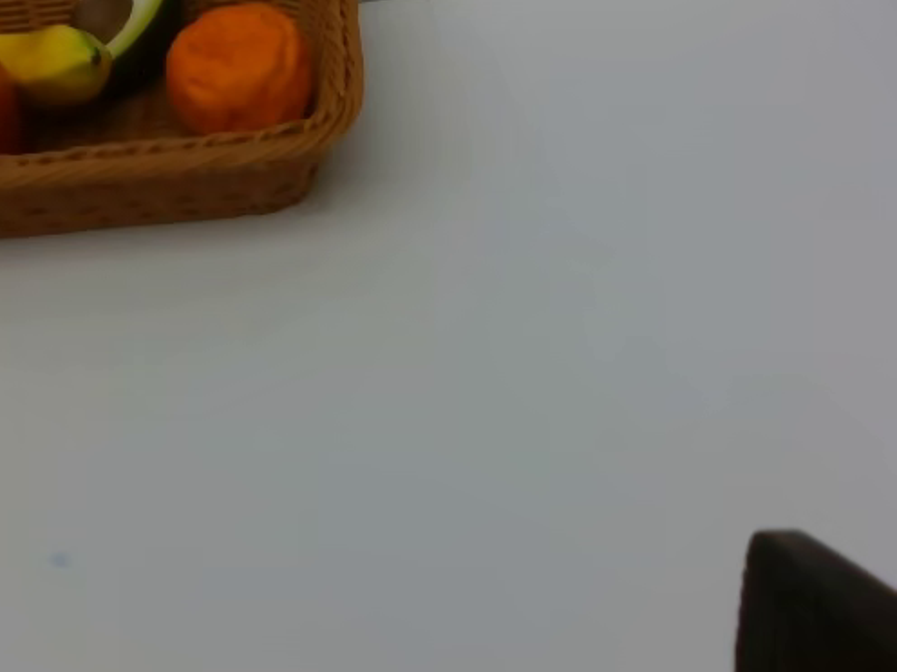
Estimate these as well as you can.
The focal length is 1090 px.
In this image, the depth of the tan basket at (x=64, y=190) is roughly 50.5 centimeters.
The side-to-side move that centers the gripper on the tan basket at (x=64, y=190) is 12.0 centimeters to the left.
